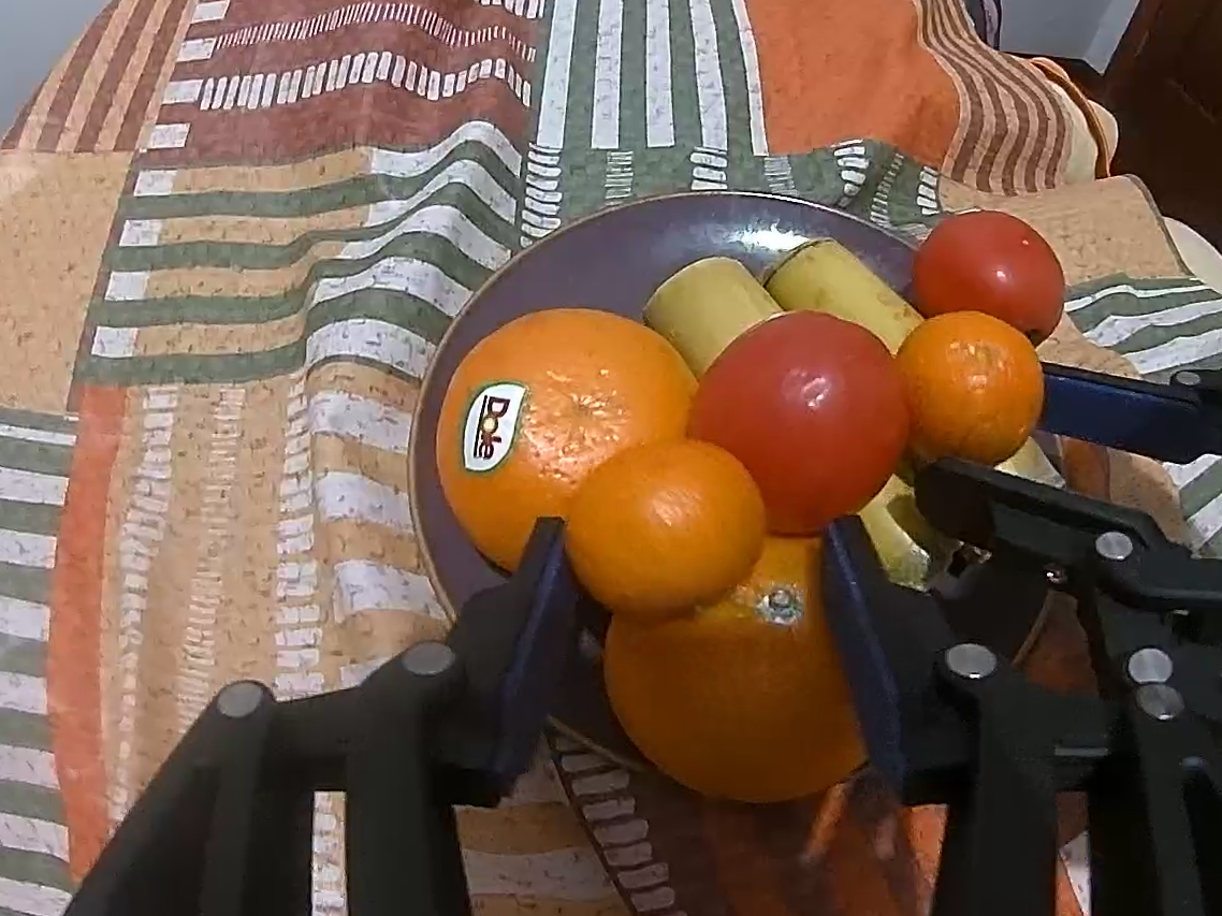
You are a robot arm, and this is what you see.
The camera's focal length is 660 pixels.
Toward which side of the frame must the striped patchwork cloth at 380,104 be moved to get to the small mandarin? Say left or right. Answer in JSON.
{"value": "right"}

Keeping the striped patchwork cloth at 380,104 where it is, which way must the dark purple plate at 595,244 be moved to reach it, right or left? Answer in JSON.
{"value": "left"}

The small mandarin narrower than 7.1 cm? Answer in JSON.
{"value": true}

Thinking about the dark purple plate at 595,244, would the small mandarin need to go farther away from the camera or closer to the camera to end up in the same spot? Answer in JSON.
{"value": "farther"}

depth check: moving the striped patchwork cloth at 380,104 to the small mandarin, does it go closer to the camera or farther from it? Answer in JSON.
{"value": "closer"}

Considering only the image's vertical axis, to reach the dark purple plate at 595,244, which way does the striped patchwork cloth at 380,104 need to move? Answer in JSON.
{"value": "down"}

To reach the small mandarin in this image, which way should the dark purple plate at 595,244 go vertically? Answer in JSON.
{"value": "down"}

